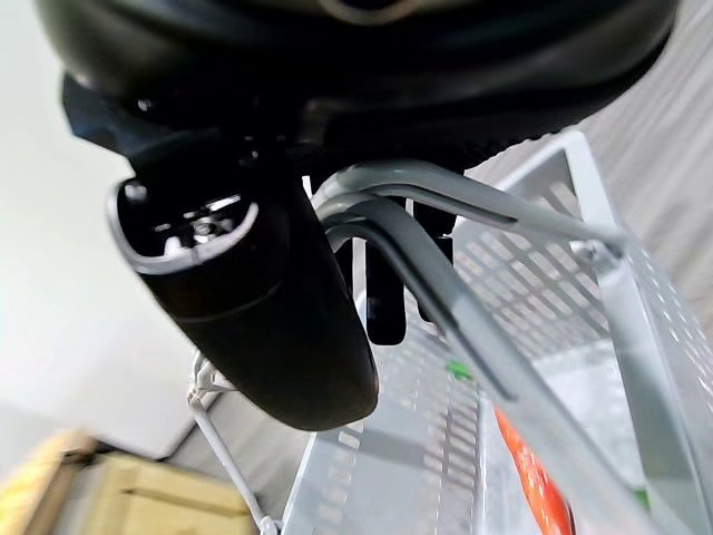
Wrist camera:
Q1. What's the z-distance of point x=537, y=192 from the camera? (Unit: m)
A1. It's about 0.244 meters away.

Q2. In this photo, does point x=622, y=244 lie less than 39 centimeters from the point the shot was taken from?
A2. Yes.

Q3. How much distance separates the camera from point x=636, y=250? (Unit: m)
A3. Estimated at 0.168 meters.

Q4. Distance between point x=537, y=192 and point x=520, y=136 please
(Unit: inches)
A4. Looks like 8.3 inches.

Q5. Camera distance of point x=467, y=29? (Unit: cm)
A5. Maybe 4.3 centimeters.

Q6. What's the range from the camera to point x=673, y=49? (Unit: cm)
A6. Approximately 92.9 centimeters.

